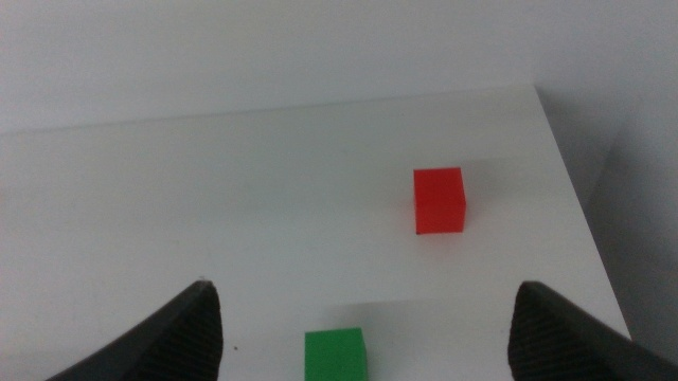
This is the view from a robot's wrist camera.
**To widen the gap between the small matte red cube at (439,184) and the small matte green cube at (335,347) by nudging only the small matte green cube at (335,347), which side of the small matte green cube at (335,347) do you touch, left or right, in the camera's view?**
Right

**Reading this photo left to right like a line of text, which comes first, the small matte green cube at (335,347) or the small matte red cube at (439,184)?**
The small matte green cube

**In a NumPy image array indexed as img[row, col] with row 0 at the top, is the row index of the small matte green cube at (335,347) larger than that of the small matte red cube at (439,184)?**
Yes

